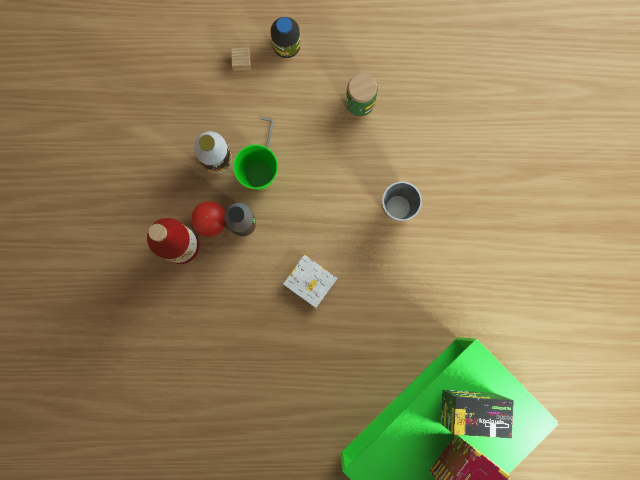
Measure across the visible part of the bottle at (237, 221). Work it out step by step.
Real span ≈ 5.0 cm
Edge pixels: (229, 227), (251, 212)
Apparent span = √((251 − 229)² + (227 − 212)²) = 27 px
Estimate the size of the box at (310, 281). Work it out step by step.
Real span ≈ 8.3 cm
Edge pixels: (293, 269), (326, 293)
Apparent span = √((326 − 293)² + (293 − 269)²) = 41 px
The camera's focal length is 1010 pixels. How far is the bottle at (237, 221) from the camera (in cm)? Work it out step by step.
Distance from the camera = focal length × real span ÷ apparent span = 1010 × 5.0 ÷ 27 = 187.0 cm
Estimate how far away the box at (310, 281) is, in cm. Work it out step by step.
Distance from the camera = focal length × real span ÷ apparent span = 1010 × 8.3 ÷ 41 = 204.5 cm
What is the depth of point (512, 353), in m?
2.06
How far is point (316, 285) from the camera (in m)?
2.04
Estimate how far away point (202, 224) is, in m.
2.02
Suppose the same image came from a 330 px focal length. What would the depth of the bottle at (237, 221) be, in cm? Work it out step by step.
Distance from the camera = focal length × real span ÷ apparent span = 330 × 5.0 ÷ 27 = 61.1 cm
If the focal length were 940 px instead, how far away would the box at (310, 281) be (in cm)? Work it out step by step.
Distance from the camera = focal length × real span ÷ apparent span = 940 × 8.3 ÷ 41 = 190.3 cm
